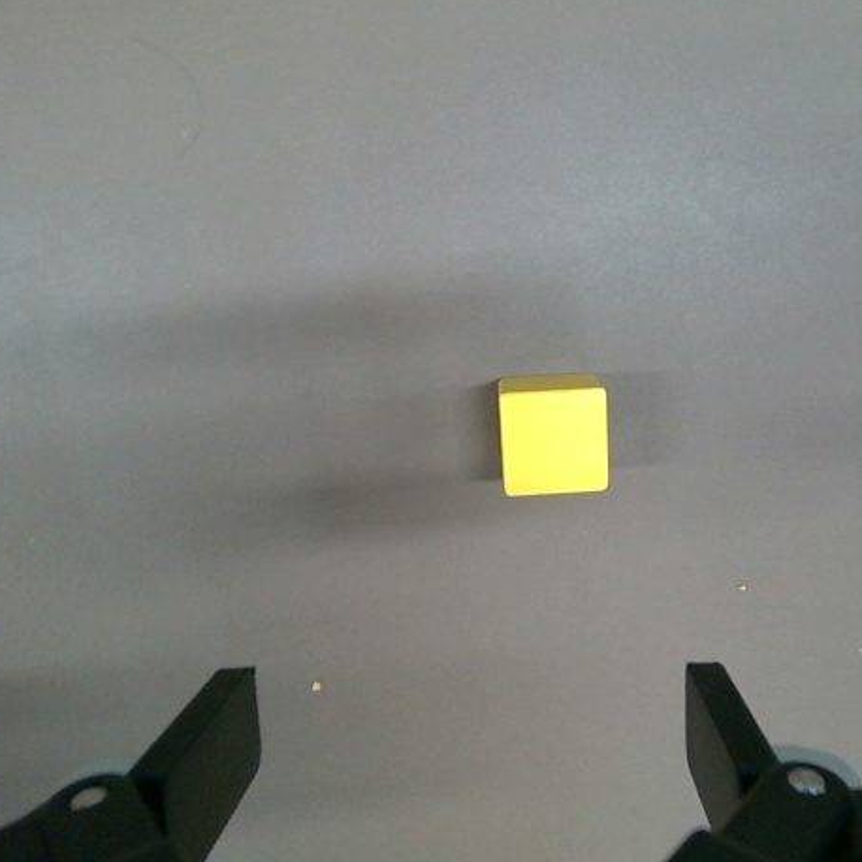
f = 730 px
[request] Which direction and how far sideways to align the fingertips with the yellow block? Measure in inches. Round it. Use signs: + is right.
[reply] 1
[request] Camera distance of the yellow block? Measure in inches. Round it.
[reply] 13
